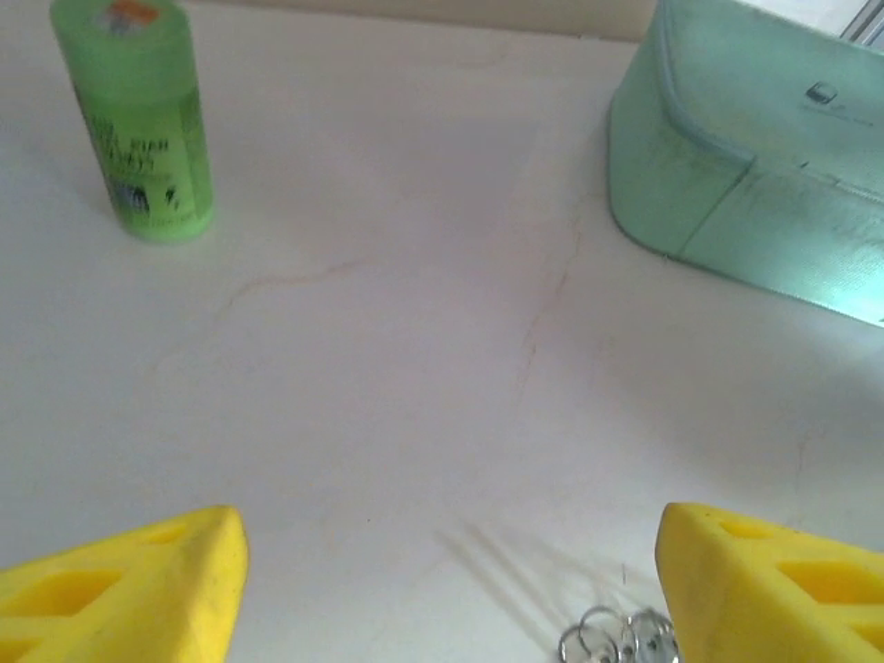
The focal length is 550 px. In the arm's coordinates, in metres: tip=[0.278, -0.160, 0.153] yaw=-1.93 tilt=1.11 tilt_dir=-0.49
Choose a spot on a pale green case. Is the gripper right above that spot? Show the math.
Pale green case: pixel (747, 165)
Where the gripper would land: (355, 643)
Error right in the image ≈ 0.192 m
Error up in the image ≈ 0.237 m
Image right, in the arm's axes = (cos(yaw), sin(yaw)) = (cos(-1.93), sin(-1.93)) = (-0.352, -0.936)
Image up, in the arm's axes = (-sin(yaw), cos(yaw)) = (0.936, -0.352)
Move = error right * image right + error up * image up = 0.192 * (-0.352, -0.936) + 0.237 * (0.936, -0.352) = (0.154, -0.263) m
Goal = tip + move = (0.278, -0.160) + (0.154, -0.263) = (0.432, -0.423) m
Length of the move = sqrt(0.154^2 + (-0.263)^2) = 0.305 m
Lined up (within 0.02 m)? 0.305 >= 0.02, so no
